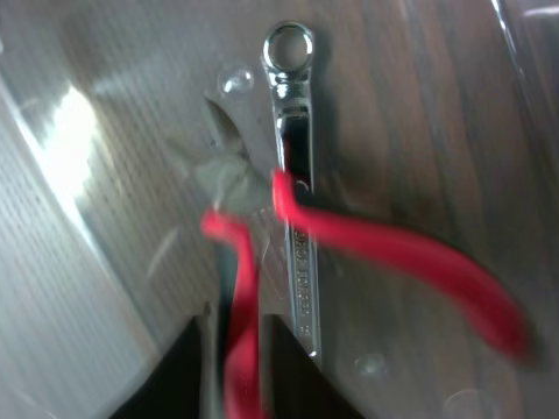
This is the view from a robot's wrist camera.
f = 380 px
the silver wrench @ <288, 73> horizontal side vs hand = right
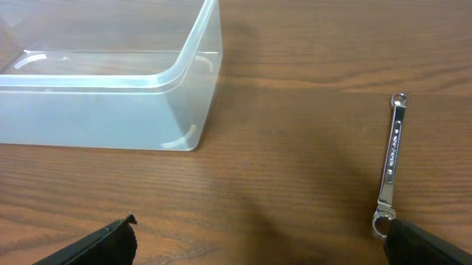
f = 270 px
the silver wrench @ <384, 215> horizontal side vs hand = right
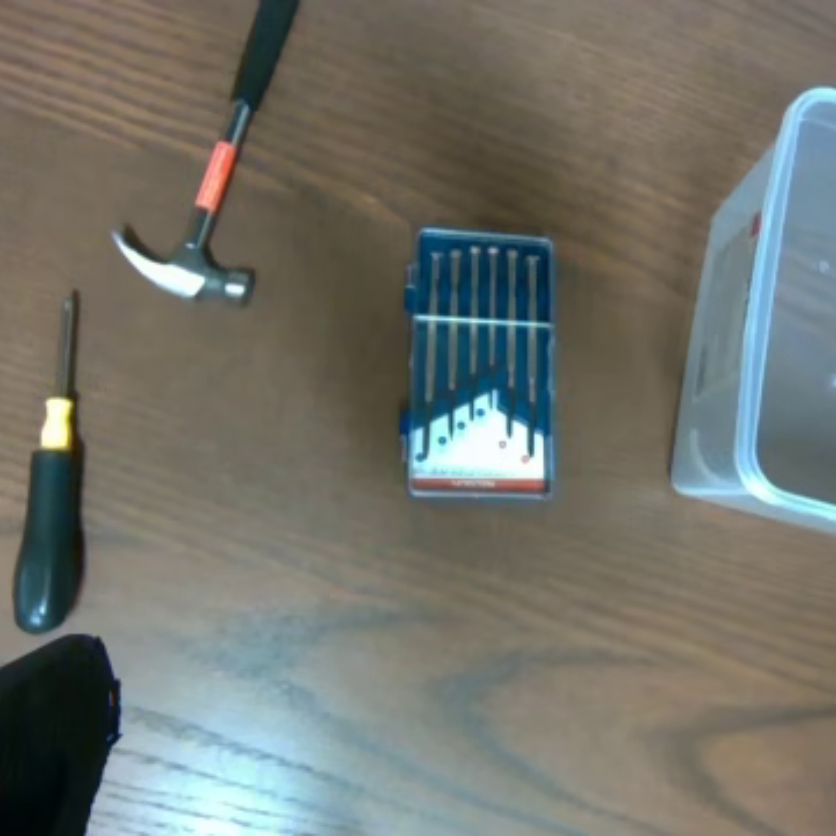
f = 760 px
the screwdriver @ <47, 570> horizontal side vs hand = left
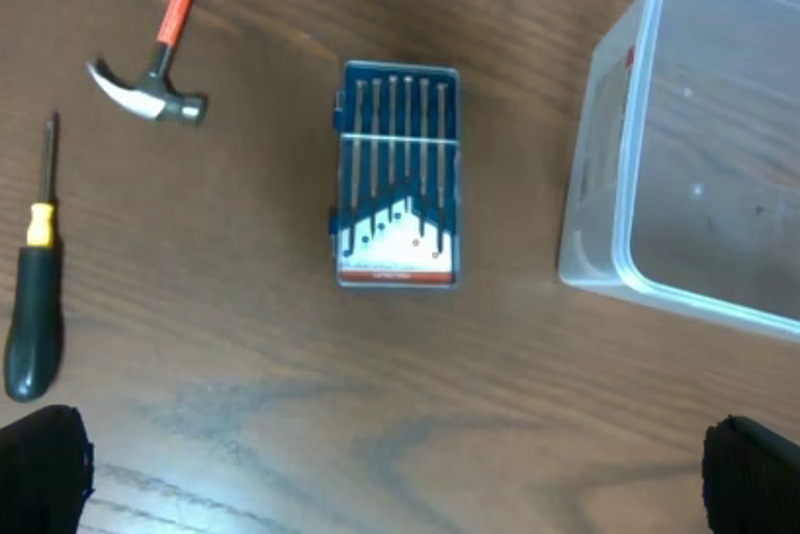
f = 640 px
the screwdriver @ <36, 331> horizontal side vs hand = left
